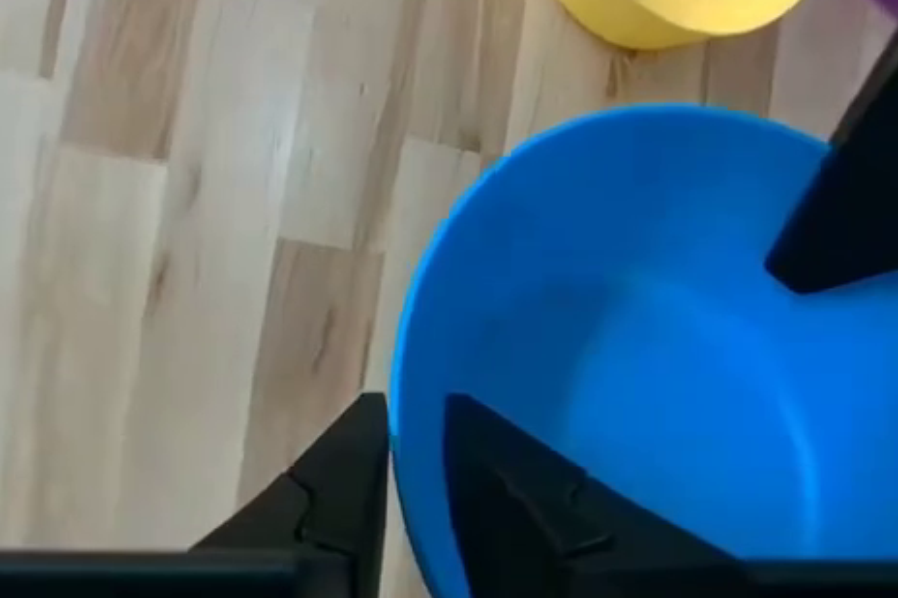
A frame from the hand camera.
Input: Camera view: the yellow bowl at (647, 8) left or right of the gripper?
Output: right
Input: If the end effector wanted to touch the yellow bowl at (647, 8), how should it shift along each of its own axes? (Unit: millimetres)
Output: right by 95 millimetres; up by 87 millimetres; forward by 159 millimetres
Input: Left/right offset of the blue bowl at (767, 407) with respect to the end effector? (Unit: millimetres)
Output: right by 81 millimetres
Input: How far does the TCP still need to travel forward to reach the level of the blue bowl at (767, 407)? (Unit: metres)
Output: 0.028 metres
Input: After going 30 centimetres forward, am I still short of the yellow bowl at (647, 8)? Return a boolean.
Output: false
